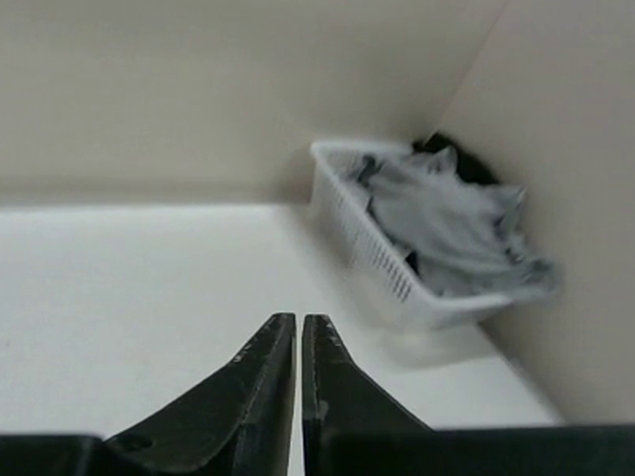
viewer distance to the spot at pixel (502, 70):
93.9 centimeters
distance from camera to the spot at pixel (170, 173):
85.7 centimeters
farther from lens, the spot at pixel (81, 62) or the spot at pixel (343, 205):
The spot at pixel (343, 205)
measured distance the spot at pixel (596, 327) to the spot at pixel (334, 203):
40.1 centimeters
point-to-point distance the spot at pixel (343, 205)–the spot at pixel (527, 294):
28.4 centimeters
